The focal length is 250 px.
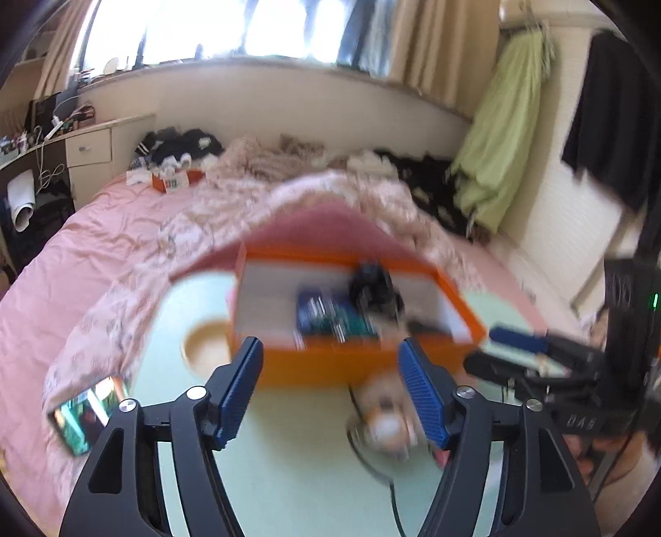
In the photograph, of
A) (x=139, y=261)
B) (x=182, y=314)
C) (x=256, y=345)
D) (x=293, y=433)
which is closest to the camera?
(x=256, y=345)

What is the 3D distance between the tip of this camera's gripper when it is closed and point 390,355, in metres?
0.082

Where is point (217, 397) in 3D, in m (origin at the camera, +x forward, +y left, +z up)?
(0.066, 0.033, -0.037)

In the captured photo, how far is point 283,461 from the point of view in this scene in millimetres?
146

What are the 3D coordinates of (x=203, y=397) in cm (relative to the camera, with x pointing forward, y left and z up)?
(6.3, 3.7, -3.7)

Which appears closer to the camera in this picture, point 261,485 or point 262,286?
point 261,485

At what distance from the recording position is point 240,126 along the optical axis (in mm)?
1117

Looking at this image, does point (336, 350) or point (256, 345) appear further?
point (336, 350)

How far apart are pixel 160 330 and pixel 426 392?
23.9 centimetres

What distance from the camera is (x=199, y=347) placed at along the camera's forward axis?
0.717ft

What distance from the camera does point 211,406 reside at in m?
0.063

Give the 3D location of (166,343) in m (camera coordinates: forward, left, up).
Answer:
(0.199, 0.151, -0.065)

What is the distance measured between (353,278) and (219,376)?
220mm

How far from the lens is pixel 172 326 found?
218 mm

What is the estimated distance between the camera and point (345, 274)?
0.960 ft

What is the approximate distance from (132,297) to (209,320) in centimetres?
29.0

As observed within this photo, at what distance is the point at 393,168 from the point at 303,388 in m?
1.273

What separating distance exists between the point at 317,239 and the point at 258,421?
0.973 ft

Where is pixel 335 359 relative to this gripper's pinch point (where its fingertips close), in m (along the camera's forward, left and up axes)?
(0.049, -0.006, -0.028)

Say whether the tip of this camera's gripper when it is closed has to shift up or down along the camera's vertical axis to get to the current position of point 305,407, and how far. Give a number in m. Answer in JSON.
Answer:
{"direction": "down", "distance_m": 0.074}

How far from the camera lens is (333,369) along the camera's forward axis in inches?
7.42

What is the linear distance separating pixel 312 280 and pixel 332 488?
8.42 inches

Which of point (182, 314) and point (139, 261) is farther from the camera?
point (139, 261)

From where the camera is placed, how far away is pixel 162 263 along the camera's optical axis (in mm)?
492

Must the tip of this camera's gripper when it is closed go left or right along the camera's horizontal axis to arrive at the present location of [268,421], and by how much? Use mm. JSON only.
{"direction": "left", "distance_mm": 45}

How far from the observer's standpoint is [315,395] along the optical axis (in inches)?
7.84

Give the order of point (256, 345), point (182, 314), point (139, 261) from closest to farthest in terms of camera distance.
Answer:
point (256, 345), point (182, 314), point (139, 261)
